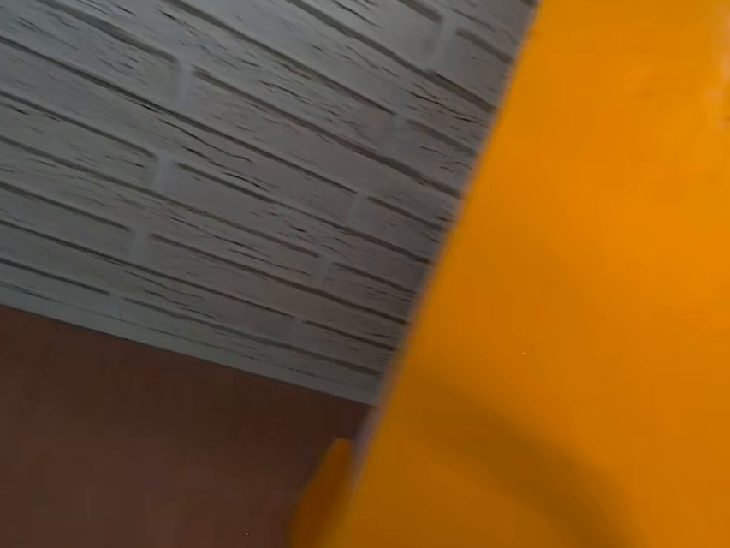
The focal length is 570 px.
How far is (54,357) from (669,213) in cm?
63.3

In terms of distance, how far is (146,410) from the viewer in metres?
0.642

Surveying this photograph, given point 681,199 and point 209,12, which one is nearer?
point 681,199

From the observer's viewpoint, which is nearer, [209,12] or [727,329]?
[727,329]

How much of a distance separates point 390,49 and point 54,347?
1.400 feet

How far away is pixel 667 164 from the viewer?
0.139m

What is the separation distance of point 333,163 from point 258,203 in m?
0.090

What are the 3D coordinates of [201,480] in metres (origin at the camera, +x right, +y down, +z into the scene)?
(-0.149, 0.190, 0.616)

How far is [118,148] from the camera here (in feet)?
1.953

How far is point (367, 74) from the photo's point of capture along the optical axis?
517 millimetres

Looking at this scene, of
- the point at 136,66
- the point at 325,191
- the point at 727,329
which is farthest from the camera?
the point at 325,191

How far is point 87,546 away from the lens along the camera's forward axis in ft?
1.812

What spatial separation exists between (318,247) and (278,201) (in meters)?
0.064

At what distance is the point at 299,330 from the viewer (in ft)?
2.426

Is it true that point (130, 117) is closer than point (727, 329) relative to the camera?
No

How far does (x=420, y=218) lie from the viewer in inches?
24.16

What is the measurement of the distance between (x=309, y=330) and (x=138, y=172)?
0.246 m

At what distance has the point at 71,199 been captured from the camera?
2.101 ft

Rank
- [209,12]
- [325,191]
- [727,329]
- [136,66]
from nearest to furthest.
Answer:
[727,329] < [209,12] < [136,66] < [325,191]

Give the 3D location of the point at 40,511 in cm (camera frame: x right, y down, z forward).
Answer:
(-25.8, 18.6, 55.9)

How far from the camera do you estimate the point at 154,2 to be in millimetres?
500

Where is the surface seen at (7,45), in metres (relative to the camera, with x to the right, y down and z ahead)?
(-0.271, -0.169, 0.541)

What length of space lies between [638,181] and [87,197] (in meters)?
0.596
